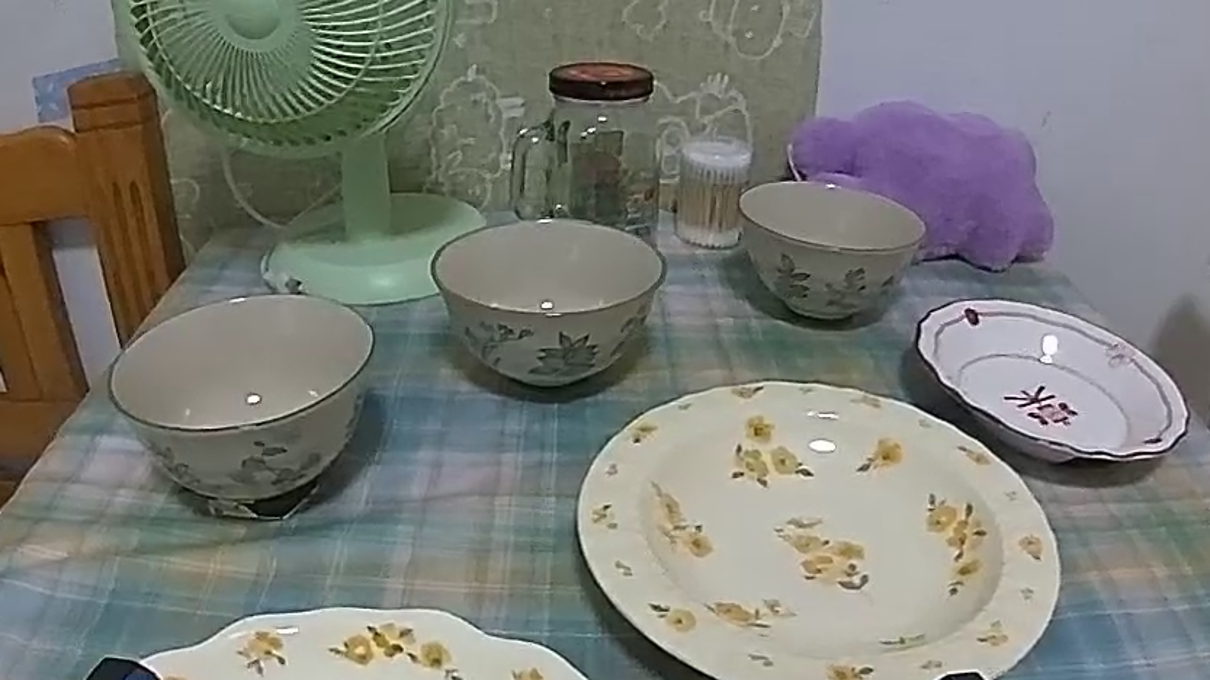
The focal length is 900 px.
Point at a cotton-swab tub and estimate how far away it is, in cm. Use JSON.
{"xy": [715, 192], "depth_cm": 64.7}
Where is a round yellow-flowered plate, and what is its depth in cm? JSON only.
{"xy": [821, 545], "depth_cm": 37.7}
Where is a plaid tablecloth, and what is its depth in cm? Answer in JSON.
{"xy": [472, 531], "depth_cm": 39.6}
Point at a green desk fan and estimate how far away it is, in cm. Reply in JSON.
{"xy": [298, 37], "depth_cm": 45.7}
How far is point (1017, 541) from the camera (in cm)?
33.6
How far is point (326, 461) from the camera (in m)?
0.390
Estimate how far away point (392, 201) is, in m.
0.696
